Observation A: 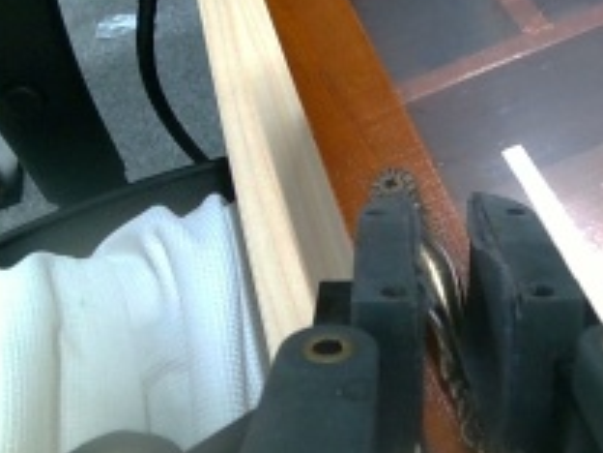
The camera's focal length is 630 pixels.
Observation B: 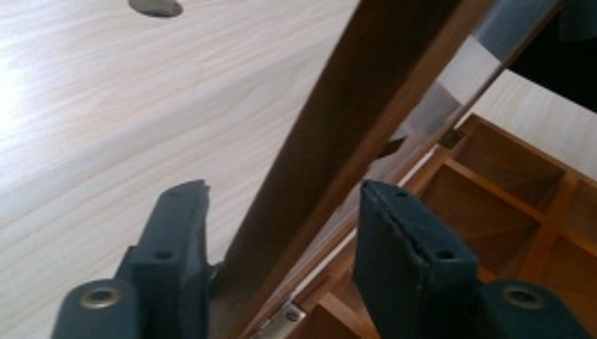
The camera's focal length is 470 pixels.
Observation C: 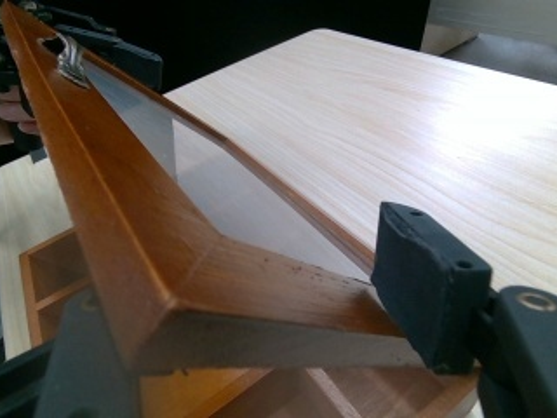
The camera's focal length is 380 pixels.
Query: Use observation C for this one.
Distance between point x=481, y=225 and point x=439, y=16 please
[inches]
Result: 73.2 in
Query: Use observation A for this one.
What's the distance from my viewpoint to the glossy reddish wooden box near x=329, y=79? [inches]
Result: 7.6 in
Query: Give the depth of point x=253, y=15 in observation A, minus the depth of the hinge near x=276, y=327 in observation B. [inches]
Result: 5.0 in
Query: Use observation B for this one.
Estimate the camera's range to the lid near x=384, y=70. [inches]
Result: 2.3 in
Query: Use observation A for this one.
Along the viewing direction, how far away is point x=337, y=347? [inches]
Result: 2.9 in
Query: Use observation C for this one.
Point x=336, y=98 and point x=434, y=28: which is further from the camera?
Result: Point x=434, y=28
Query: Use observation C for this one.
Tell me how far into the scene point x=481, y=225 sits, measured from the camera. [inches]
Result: 12.2 in
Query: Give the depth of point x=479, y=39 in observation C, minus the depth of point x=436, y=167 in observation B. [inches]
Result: 79.4 in
